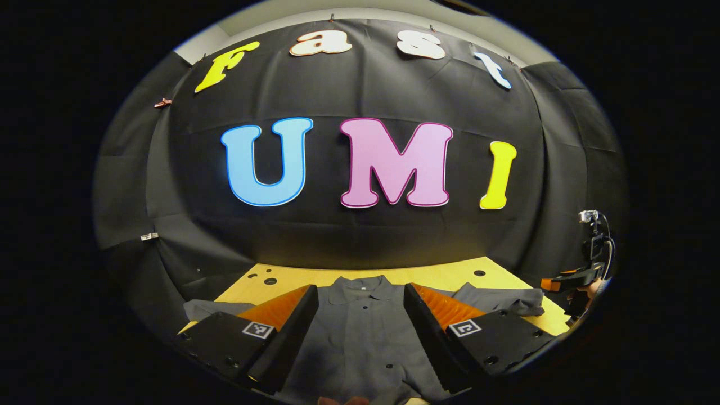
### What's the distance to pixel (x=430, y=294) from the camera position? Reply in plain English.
Measured from the camera, pixel (x=430, y=294) is 4.7 inches away.

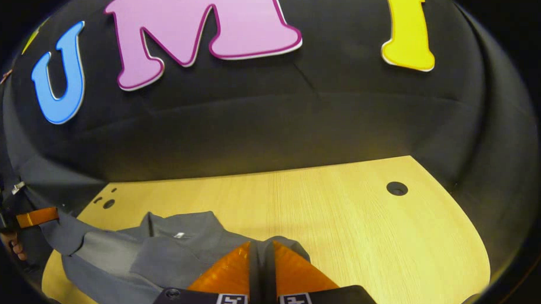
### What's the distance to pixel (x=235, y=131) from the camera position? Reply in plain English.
Measured from the camera, pixel (x=235, y=131) is 15.0 inches away.

